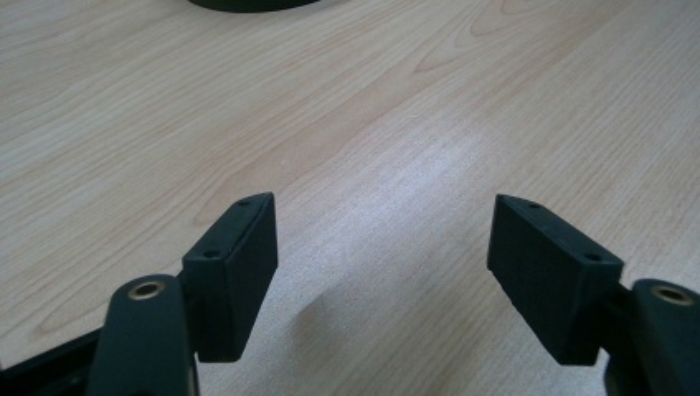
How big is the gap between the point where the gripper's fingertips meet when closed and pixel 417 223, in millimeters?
25

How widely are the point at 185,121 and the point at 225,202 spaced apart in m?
0.056

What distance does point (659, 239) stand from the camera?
0.405 ft

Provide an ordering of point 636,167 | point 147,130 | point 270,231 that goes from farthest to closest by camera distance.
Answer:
1. point 147,130
2. point 636,167
3. point 270,231

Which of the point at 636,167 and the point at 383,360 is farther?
the point at 636,167

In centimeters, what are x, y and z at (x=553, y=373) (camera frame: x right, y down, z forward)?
(5.9, 5.1, 10.2)

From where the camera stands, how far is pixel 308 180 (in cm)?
14.8

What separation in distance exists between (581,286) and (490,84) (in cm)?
13.4

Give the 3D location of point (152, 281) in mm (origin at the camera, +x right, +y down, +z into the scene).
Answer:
(-37, 16, 67)

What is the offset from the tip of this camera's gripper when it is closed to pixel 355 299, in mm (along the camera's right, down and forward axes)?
(-8, 26, 5)

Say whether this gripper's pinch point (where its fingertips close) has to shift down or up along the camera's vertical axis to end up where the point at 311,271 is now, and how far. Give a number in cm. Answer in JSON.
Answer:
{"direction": "down", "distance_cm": 1.8}

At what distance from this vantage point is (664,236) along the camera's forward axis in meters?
0.124

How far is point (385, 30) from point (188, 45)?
0.117 metres

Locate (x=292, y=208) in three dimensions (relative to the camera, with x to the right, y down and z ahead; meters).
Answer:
(-0.022, 0.004, 0.141)

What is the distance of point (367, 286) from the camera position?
12.1cm

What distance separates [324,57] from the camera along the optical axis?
0.197 metres

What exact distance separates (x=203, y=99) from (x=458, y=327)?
0.157 meters

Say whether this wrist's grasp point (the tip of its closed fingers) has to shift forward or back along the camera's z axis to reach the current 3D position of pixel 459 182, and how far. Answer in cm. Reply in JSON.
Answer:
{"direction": "forward", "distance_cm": 3.0}

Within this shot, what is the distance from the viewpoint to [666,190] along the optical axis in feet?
0.442

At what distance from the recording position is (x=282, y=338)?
0.368ft

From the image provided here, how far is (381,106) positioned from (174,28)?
150 millimetres

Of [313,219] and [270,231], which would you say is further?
[313,219]

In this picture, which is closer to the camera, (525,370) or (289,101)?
(525,370)

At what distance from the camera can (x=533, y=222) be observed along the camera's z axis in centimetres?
8.1

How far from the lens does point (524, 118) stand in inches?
6.35

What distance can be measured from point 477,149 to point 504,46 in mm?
78

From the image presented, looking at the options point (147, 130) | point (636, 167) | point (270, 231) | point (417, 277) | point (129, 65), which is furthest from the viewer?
point (129, 65)
